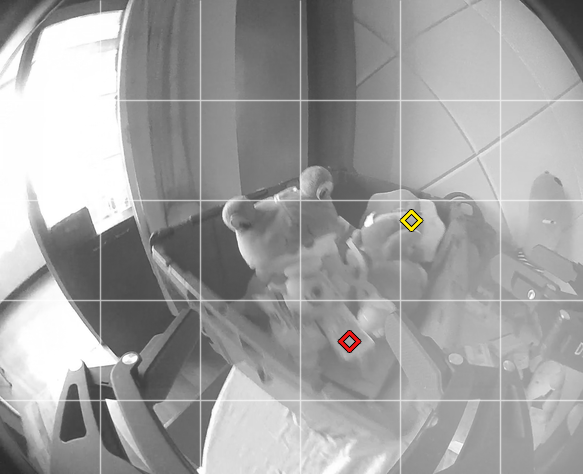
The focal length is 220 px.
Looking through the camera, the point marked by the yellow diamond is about 11.9 inches away.
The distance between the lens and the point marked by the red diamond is 9.7 inches.
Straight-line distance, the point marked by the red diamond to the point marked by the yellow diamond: 7.8 inches.
